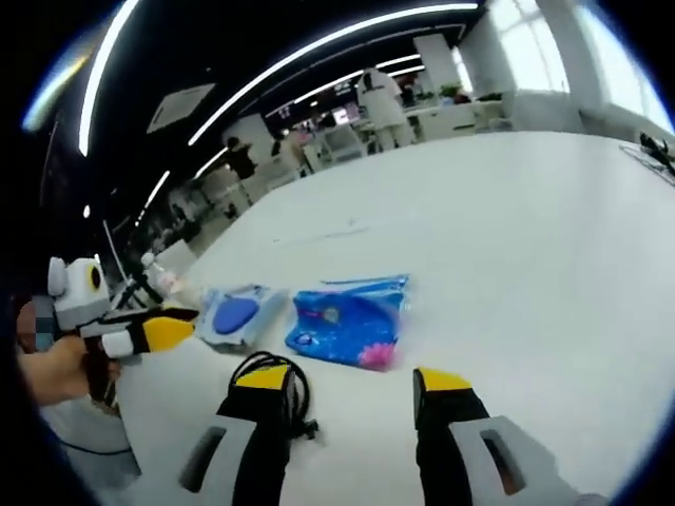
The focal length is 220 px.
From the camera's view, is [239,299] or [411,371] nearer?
[411,371]

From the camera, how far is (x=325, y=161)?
3.509 meters

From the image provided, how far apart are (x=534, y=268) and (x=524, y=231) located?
0.233 feet

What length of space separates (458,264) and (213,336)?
368mm

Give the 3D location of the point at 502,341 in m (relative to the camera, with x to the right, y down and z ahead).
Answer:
(0.132, 0.066, 0.149)

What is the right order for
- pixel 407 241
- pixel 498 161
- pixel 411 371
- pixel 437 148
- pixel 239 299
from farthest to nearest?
pixel 437 148 → pixel 498 161 → pixel 239 299 → pixel 407 241 → pixel 411 371

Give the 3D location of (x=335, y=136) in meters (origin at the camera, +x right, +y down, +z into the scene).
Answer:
(-0.146, -1.459, 2.267)

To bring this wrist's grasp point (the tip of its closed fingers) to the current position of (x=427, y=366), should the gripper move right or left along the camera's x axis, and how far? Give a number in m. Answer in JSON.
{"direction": "right", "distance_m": 0.055}

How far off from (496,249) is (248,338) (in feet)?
1.075

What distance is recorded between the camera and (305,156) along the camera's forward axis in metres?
3.348

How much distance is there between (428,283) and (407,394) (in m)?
0.126

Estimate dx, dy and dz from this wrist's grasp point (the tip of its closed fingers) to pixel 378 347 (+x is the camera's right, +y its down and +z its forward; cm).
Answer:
(1.5, 2.0, 6.2)

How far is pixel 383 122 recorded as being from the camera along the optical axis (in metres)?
2.119

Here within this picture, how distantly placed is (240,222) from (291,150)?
2894mm

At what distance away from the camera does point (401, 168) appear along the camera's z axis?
585mm

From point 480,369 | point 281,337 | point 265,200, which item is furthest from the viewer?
point 265,200

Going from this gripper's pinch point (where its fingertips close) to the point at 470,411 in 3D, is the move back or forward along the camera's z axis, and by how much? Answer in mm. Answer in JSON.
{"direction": "back", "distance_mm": 67}

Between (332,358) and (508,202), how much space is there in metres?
0.342

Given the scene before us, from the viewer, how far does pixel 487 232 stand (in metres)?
0.256

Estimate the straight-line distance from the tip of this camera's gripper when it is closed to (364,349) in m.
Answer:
0.072

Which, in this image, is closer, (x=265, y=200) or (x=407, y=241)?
(x=407, y=241)

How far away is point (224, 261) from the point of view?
0.572 metres

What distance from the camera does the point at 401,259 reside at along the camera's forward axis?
0.285 meters

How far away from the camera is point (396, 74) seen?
11.954ft

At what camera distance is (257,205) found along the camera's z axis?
990 mm

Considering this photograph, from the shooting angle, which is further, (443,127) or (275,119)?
(275,119)

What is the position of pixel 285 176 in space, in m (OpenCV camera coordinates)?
(-0.811, -1.114, 2.630)
